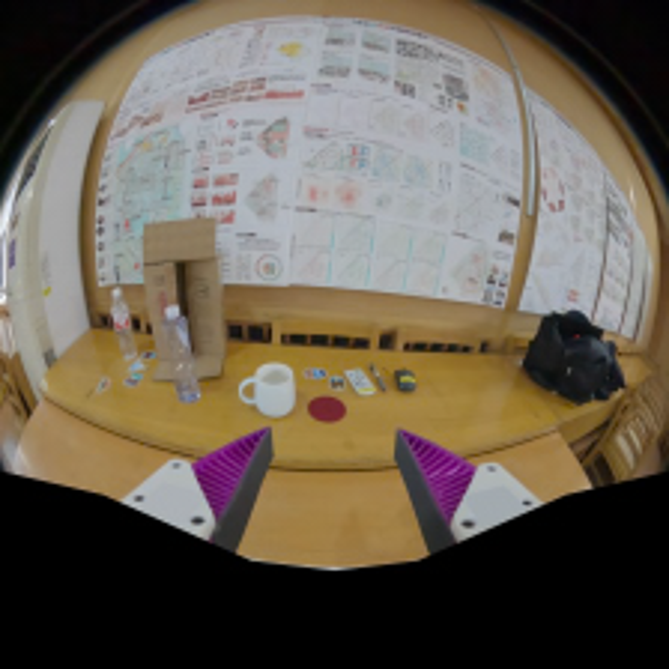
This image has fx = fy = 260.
> Give me the range from the camera to the white mug at (270, 389). I need it in inches. No need to be exact. Answer in a sentence.
In this image, the depth of the white mug at (270, 389) is roughly 20 inches.
> how far between the wooden table at (330, 509) and the brown cardboard box at (183, 276)
I need it in inches. No need to be exact. Answer in a sentence.
The 3D distance between the wooden table at (330, 509) and the brown cardboard box at (183, 276) comes to 26 inches.
> Tell me: the wooden table at (330, 509) or the brown cardboard box at (183, 276), which is nearer the camera? Answer in a sentence.
The wooden table at (330, 509) and the brown cardboard box at (183, 276) differ in depth, and the closer of them is the wooden table.
> depth of the small red disc at (327, 410)
I need it in inches. No need to be exact. Answer in a sentence.
The small red disc at (327, 410) has a depth from the camera of 23 inches.
> Depth estimate for pixel (434, 177), please. I need it in inches. No need to be exact. Answer in a sentence.
The distance between the camera and pixel (434, 177) comes out to 26 inches.
